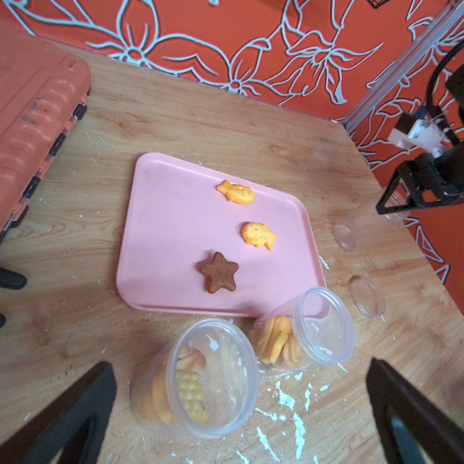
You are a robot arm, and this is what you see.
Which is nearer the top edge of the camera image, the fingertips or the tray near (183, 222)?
The tray near (183, 222) is closer to the top edge than the fingertips.
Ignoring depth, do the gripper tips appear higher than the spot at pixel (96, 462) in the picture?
Yes.
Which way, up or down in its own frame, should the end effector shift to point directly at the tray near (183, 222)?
Go down.
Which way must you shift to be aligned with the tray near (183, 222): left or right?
From what I can see, left.
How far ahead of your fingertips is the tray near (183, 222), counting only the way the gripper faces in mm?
I'd say 265 millimetres.
